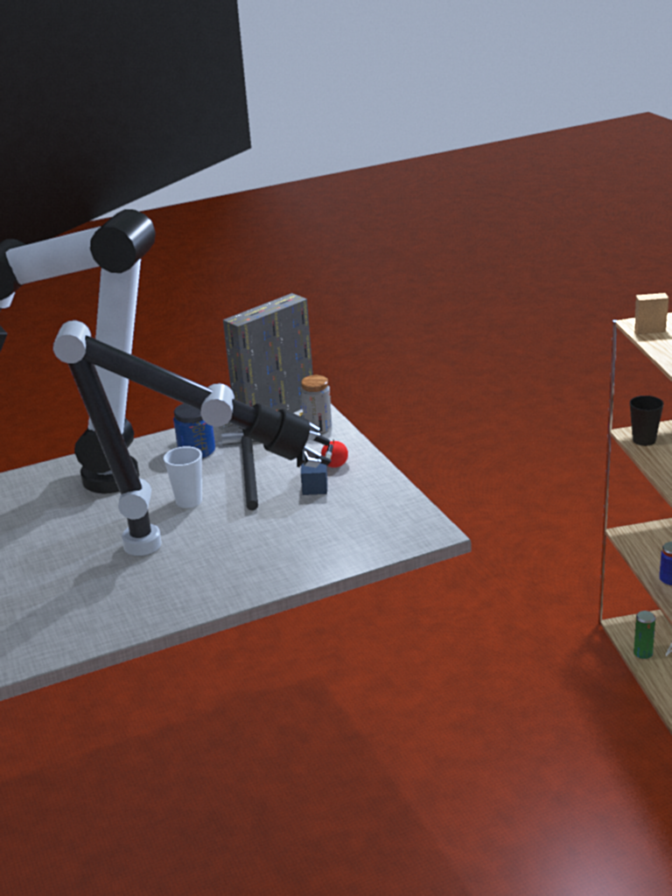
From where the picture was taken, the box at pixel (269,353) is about 2.9 m away.
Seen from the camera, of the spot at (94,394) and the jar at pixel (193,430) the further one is the jar at pixel (193,430).
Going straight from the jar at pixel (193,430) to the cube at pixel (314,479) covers 0.3 m.
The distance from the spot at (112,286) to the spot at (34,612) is 0.6 m.
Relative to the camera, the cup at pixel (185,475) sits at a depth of 2.6 m.
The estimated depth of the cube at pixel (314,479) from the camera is 2.6 m.
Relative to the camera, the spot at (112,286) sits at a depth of 2.5 m.
